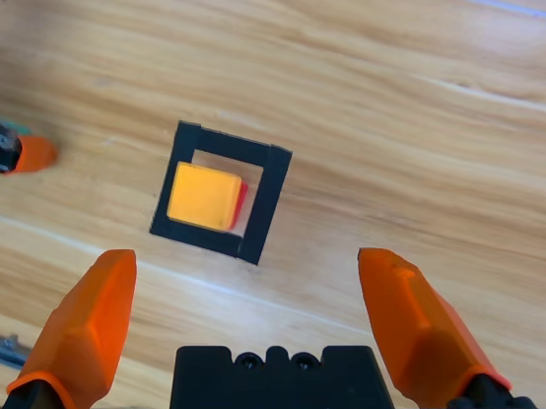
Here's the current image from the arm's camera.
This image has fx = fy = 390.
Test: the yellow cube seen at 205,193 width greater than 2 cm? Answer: Yes
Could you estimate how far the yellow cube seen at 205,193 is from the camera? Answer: 259 mm, roughly.
